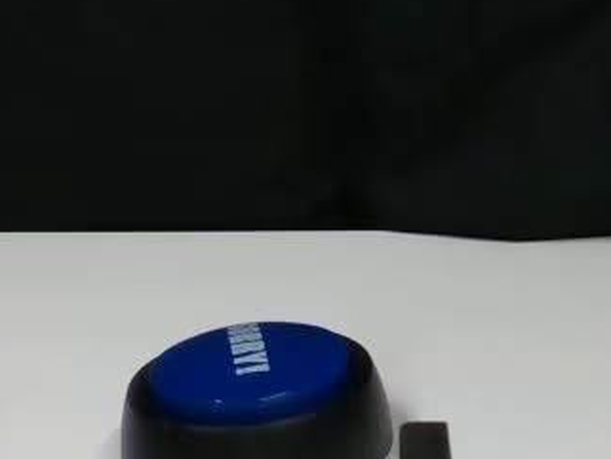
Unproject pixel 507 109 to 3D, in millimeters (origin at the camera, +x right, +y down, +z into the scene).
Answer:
(97, -58, 549)

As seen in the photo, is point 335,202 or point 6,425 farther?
point 335,202

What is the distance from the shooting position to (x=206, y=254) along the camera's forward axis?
0.596 meters

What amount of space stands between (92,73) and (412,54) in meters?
0.168

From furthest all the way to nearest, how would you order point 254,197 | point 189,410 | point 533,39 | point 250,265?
point 254,197 > point 250,265 > point 533,39 > point 189,410

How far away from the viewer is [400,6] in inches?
21.87

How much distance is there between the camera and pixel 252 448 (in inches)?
13.15

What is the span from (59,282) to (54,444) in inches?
7.05

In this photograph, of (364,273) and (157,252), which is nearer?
(364,273)

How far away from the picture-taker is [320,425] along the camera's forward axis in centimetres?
34.2

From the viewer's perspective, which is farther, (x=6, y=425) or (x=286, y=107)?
(x=286, y=107)

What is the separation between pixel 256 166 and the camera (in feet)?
2.030

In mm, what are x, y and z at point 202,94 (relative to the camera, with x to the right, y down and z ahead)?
(-53, -70, 606)

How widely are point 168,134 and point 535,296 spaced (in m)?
0.226

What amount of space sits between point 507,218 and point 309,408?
25.0 cm

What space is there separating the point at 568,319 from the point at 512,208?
0.109 metres

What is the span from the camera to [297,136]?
0.610 meters

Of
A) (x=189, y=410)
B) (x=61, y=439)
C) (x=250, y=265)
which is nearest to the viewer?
(x=189, y=410)

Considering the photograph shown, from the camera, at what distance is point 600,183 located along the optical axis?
0.544 metres

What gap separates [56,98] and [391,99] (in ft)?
0.580

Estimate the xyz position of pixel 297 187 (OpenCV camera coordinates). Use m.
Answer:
(-0.004, -0.022, 0.621)

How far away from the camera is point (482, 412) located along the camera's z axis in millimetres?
392

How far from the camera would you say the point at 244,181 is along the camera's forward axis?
0.623 meters
